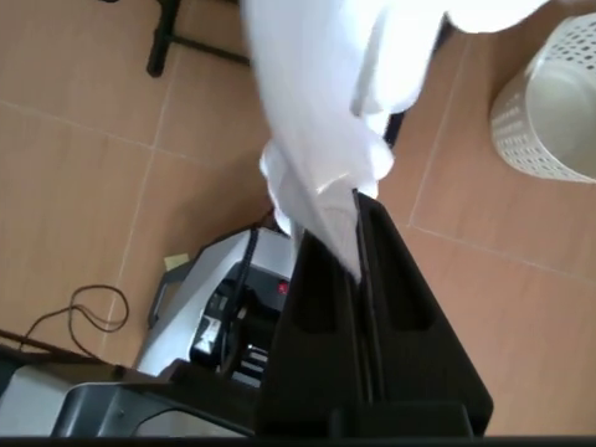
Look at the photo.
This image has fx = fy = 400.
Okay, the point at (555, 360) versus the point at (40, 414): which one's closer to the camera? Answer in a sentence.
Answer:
Measured from the camera, the closer of the point at (555, 360) and the point at (40, 414) is the point at (40, 414).
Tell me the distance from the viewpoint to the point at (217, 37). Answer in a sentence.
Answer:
As far as I can tell, the point at (217, 37) is 4.2 feet from the camera.
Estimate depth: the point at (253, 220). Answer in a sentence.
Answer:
Relative to the camera, the point at (253, 220) sits at a depth of 4.4 feet.
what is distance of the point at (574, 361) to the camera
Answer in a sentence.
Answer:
The photo places the point at (574, 361) at a depth of 4.3 feet.
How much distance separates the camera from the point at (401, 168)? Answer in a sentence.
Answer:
The camera sees the point at (401, 168) at a depth of 4.2 feet.
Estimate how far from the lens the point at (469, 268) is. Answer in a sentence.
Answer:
Looking through the camera, the point at (469, 268) is about 4.3 feet away.
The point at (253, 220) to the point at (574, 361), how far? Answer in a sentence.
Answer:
The actual distance between the point at (253, 220) and the point at (574, 361) is close to 3.8 feet.
